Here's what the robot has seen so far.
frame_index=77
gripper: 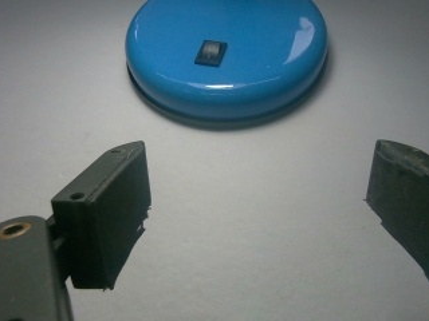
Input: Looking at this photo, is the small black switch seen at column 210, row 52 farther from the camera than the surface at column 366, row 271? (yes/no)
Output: Yes
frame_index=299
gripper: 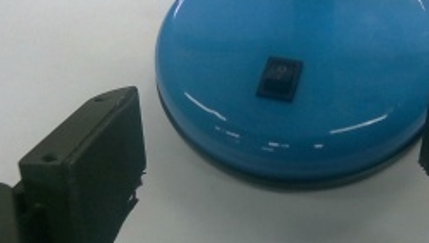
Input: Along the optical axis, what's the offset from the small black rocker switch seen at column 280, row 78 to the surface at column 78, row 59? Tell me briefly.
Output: By about 2.5 inches.
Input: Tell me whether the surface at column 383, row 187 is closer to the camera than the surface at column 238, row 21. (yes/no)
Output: Yes
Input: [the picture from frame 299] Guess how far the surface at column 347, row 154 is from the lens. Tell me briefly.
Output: 5.6 inches from the camera.
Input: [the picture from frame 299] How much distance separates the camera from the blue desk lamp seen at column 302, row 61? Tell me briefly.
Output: Roughly 6.3 inches from the viewpoint.
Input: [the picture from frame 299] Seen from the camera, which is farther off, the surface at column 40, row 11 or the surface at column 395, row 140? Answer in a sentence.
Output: I think the surface at column 40, row 11.
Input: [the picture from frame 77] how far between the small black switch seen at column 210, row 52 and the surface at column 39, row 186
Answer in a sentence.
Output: It comes to 5.0 inches.
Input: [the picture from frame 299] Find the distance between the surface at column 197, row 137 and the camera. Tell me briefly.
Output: About 6.4 inches from the camera.
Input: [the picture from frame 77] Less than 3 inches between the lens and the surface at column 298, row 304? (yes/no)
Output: No
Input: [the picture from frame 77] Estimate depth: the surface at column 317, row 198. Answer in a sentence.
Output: It's 6.0 inches away.
